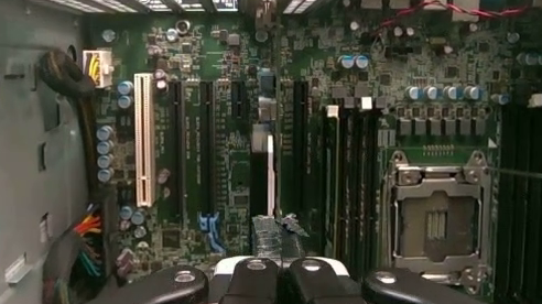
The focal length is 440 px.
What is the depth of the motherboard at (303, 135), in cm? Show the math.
True size ≈ 27.5 cm
Opposite edges: (98, 124), (502, 146)
Apparent size = √((502 − 98)² + (146 − 124)²) = 405 px
Distance from the camera = focal length × true size / apparent size = 440 × 27.5 / 405 = 29.9 cm
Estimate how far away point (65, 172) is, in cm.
25.8
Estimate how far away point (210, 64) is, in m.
0.287
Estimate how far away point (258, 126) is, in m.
0.241
